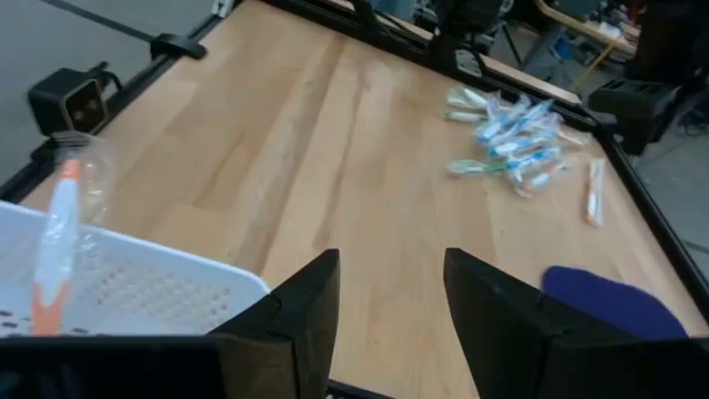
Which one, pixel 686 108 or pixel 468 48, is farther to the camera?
pixel 468 48

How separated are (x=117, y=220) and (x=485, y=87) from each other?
628 millimetres

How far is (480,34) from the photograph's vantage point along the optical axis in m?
0.627

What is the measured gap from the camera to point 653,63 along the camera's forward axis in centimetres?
33.5

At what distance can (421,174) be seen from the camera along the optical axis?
0.448 meters

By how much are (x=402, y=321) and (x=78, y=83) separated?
0.333 meters

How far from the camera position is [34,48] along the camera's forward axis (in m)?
1.479

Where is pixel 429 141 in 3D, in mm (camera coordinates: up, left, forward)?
(83, -103, 503)

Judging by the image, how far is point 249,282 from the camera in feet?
0.637

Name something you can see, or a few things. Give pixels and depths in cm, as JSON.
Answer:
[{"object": "orange toothbrush", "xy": [54, 261], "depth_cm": 16.7}, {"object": "basket", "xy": [166, 290], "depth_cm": 20.9}]

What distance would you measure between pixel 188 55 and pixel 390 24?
385 millimetres

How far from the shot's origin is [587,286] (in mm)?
408

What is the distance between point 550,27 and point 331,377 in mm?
2668

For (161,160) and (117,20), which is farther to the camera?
(117,20)

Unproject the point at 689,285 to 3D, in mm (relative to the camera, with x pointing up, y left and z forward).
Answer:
(-113, -447, 474)

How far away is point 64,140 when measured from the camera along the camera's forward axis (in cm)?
29.6

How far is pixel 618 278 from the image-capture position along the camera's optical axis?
0.444 metres

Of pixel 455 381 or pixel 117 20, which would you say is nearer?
pixel 455 381
